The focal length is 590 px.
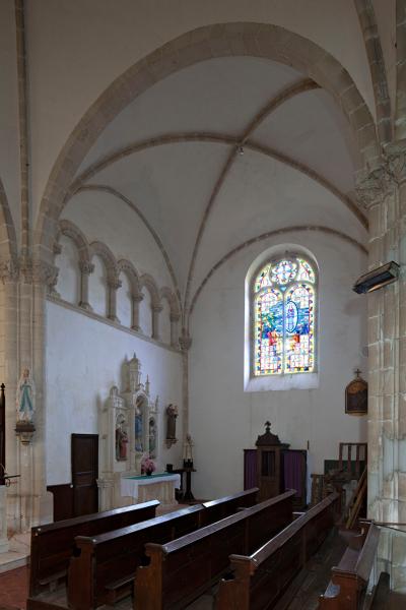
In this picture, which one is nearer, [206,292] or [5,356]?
[5,356]

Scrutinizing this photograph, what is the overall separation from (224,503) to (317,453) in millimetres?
8064

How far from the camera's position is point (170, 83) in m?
11.7

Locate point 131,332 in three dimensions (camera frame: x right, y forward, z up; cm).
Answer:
(-189, 1567, -74)

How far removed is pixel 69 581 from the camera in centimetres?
573

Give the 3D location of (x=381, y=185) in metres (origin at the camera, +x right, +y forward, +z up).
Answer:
(2.05, 6.81, 1.37)

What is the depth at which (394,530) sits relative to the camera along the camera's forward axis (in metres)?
6.08

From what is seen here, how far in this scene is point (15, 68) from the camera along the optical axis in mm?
10609

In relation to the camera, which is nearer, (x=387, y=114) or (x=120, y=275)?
(x=387, y=114)

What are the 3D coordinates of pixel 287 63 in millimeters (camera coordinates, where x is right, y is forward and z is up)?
(1279, 8938, 3638)

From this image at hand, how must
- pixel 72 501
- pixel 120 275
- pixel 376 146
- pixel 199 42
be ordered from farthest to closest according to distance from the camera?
pixel 120 275 > pixel 72 501 > pixel 199 42 > pixel 376 146

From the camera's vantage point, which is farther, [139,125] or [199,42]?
[139,125]

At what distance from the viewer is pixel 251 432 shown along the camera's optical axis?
57.0 feet

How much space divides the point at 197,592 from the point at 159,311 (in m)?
12.1

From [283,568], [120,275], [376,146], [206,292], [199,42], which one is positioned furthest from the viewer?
[206,292]

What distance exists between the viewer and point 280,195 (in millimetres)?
16250

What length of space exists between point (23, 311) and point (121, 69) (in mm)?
4645

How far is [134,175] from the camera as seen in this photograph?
584 inches

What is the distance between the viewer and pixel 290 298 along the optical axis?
58.5 ft

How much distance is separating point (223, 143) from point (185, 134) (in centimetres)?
114

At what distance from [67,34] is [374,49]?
5693 mm

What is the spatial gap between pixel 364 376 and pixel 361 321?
149 cm

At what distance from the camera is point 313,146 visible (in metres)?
13.8
